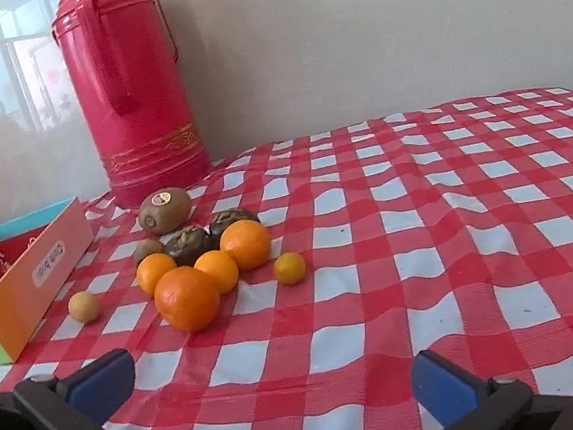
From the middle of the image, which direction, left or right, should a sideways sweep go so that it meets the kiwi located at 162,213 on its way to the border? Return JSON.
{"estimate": "left"}

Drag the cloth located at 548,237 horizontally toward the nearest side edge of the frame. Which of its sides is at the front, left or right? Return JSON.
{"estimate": "right"}

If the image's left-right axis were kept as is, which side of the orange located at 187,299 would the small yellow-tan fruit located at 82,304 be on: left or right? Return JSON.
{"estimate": "left"}

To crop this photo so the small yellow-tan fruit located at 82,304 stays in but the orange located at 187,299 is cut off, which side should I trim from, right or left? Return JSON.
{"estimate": "right"}

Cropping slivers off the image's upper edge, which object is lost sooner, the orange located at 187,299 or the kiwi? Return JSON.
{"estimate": "the kiwi"}

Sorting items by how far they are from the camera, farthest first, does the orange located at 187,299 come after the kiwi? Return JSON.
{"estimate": "yes"}

